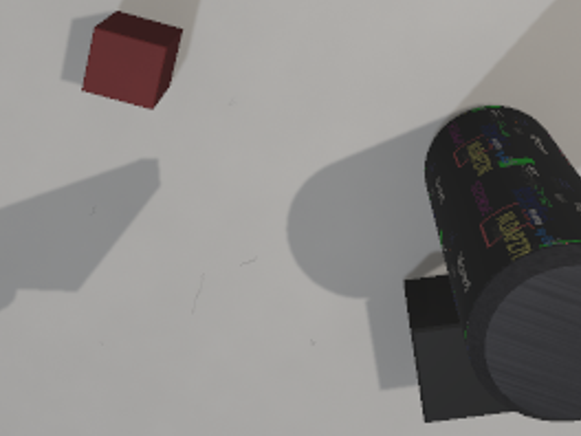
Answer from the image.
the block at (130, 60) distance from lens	306 mm
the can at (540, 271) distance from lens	220 mm
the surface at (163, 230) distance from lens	369 mm
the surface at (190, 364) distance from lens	394 mm
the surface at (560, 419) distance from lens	238 mm
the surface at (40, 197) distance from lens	366 mm
